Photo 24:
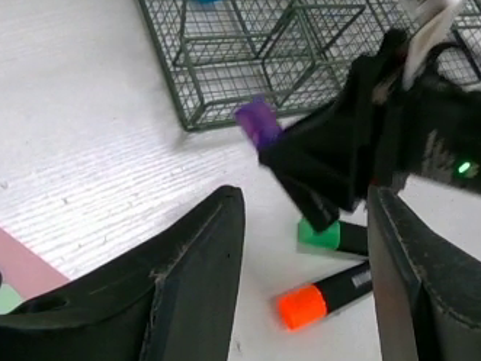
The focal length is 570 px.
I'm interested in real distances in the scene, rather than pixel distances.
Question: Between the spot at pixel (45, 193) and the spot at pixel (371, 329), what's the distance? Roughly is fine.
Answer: Estimated: 0.28 m.

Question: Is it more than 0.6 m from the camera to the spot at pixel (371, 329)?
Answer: No.

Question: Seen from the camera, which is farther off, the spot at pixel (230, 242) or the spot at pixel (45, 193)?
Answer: The spot at pixel (45, 193) is more distant.

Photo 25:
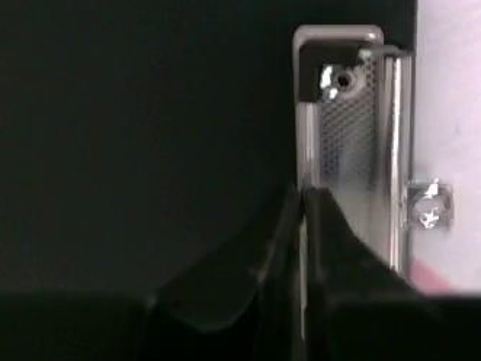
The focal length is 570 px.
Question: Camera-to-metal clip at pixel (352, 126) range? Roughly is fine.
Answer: Estimated at 0.14 m.

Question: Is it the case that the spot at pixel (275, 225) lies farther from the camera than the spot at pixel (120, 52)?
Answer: No.

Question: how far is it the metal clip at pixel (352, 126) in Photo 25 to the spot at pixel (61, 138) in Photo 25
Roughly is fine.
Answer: It comes to 0.08 m.

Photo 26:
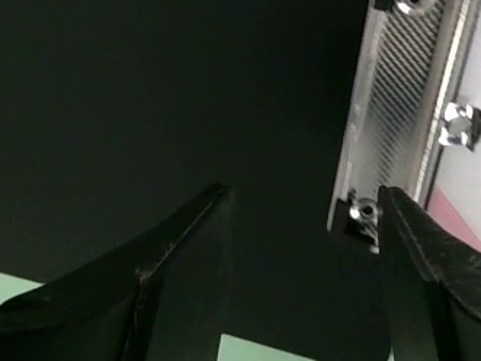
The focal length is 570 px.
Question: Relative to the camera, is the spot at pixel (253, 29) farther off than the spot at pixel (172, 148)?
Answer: No.

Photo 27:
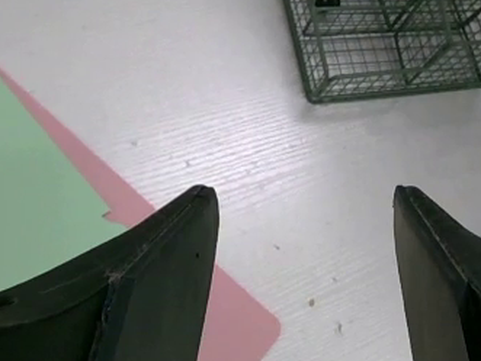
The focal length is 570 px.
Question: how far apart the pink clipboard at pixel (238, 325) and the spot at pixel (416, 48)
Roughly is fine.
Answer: Estimated: 0.29 m.

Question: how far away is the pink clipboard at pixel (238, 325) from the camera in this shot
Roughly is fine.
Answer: About 0.40 m.

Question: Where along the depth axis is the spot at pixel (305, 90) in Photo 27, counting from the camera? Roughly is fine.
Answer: Looks like 0.46 m.

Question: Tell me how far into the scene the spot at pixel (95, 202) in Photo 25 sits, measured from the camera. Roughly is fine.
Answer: Depth: 0.18 m.

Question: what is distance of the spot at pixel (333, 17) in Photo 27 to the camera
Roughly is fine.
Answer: I'd estimate 0.49 m.

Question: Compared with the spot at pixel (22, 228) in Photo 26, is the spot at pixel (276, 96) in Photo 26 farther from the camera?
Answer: No.

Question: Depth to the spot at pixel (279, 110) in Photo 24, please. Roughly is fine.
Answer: It's roughly 0.53 m from the lens.

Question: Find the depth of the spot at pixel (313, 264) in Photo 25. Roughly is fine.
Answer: Its depth is about 0.09 m.

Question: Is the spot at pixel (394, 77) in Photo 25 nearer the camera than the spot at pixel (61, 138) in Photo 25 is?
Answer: Yes.

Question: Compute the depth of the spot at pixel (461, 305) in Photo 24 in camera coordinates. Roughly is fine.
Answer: Maybe 0.07 m.

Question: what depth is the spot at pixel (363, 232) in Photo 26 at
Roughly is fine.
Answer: Roughly 0.19 m.

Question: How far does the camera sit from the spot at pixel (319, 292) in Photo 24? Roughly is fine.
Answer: 0.45 m.

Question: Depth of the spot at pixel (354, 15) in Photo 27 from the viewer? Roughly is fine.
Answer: Estimated at 0.49 m.

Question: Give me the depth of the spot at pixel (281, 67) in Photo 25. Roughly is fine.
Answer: Around 0.15 m.

